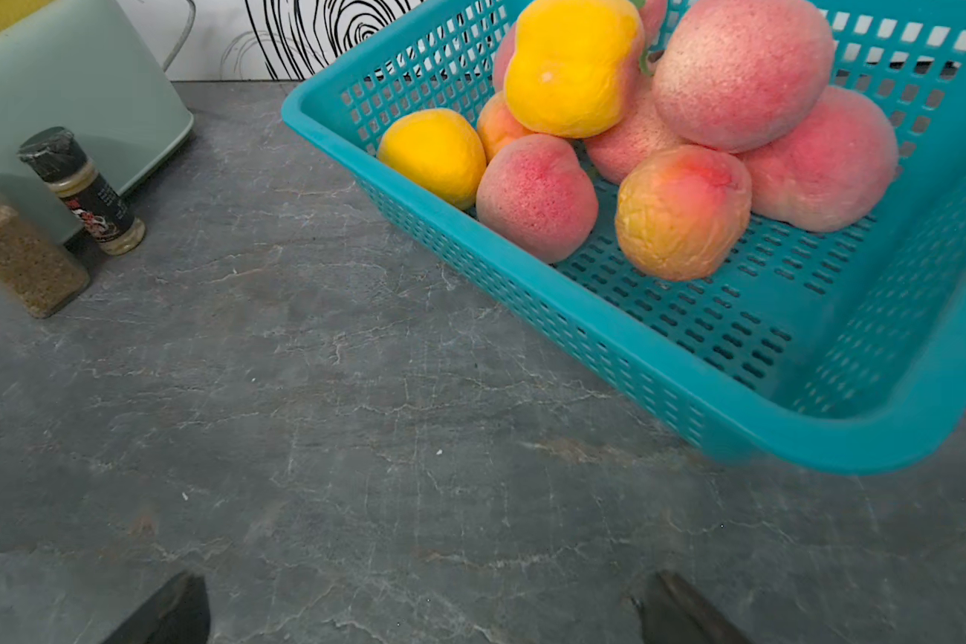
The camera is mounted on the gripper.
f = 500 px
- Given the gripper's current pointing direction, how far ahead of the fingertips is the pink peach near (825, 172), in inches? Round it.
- About 7 in.
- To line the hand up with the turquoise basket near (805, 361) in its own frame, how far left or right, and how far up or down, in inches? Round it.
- Right 7 in and down 3 in.
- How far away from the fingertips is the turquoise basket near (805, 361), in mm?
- About 242 mm.
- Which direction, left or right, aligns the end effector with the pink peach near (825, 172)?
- Right.
